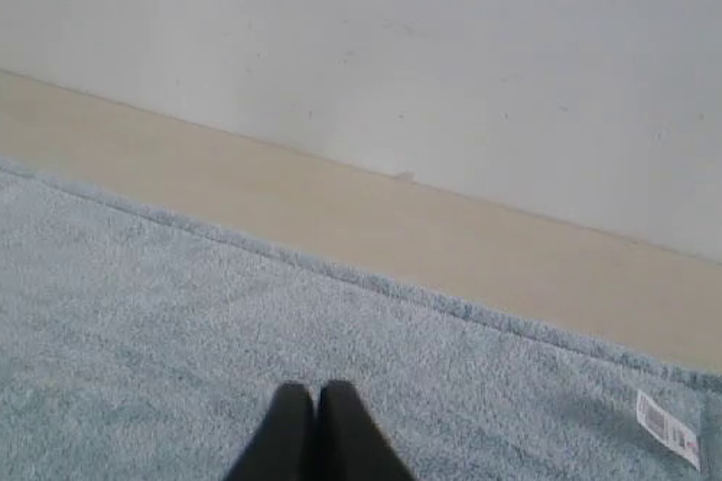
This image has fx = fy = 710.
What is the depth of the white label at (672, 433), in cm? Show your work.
Physical size ≈ 4.3 cm
Opposite edges: (637, 405), (698, 454)
Size in the image = √((698 - 637)² + (454 - 405)²) = 78 px
Depth = focal length × physical size / size in the image = 710 × 4.3 / 78 = 39.1 cm
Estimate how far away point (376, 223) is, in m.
0.623
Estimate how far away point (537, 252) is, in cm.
60.4
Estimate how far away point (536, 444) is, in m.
0.407
